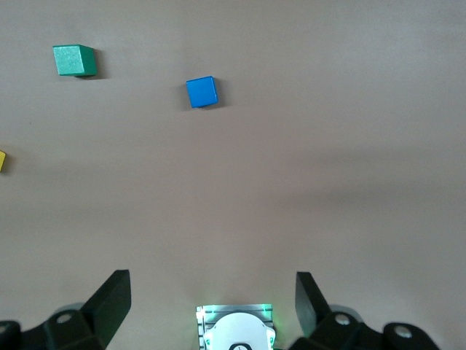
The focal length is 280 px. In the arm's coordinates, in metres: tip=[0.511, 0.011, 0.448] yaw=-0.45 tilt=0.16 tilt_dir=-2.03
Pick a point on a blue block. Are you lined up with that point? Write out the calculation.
Blue block: at (201, 87)
Spot straight below the gripper: (227, 146)
Error right in the image ≈ -0.045 m
Error up in the image ≈ 0.119 m
Image right, in the arm's axes = (cos(yaw), sin(yaw)) = (cos(-0.45), sin(-0.45)) = (0.900, -0.435)
Image up, in the arm's axes = (-sin(yaw), cos(yaw)) = (0.435, 0.900)
Move = error right × image right + error up × image up = -0.045 × (0.900, -0.435) + 0.119 × (0.435, 0.900) = (0.011, 0.127) m
New position = tip + move = (0.511, 0.011) + (0.011, 0.127) = (0.522, 0.138) m
Length of the move = √(0.011² + 0.127²) = 0.127 m
Lined up (within 0.02 m)? 0.127 ≥ 0.02, so no
